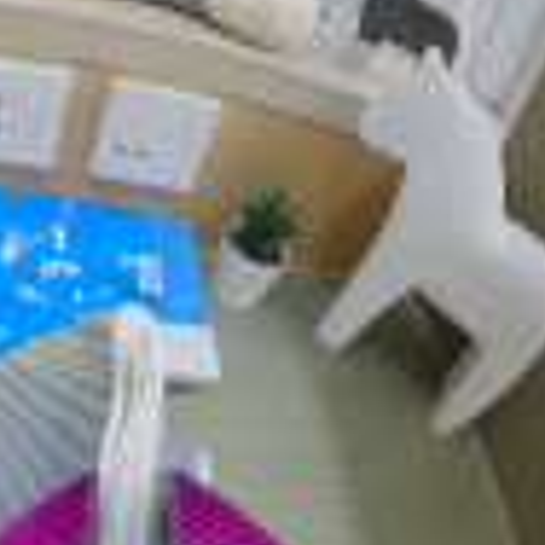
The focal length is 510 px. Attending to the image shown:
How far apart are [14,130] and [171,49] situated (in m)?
0.138

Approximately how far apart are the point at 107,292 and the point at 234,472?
6.28 inches

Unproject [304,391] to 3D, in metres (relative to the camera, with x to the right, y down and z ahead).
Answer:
(0.029, 0.097, 0.414)

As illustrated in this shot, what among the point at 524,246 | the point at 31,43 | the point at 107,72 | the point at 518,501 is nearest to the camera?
the point at 31,43

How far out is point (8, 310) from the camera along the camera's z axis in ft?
1.000

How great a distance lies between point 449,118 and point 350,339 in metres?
0.213

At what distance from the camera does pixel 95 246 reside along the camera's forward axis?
1.273ft

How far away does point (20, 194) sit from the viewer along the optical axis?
1.279 feet

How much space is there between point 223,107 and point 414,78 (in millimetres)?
157

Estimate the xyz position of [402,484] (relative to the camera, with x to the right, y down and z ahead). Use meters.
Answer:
(0.118, 0.170, 0.387)

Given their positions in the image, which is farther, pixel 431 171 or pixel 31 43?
pixel 431 171

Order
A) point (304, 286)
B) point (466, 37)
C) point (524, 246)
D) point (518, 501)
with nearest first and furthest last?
point (524, 246) < point (518, 501) < point (304, 286) < point (466, 37)

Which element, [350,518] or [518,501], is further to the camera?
[518,501]

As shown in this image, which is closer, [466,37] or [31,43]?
[31,43]

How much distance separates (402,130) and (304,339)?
203mm

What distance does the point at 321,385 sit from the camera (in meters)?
0.430

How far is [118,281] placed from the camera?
373 mm

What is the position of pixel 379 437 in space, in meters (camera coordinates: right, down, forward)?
(0.098, 0.138, 0.415)

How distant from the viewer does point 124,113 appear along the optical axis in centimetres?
36.8

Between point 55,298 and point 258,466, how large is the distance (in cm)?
18.7

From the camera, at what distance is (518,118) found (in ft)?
1.543

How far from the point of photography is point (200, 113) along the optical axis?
386 mm

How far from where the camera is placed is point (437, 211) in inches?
14.93
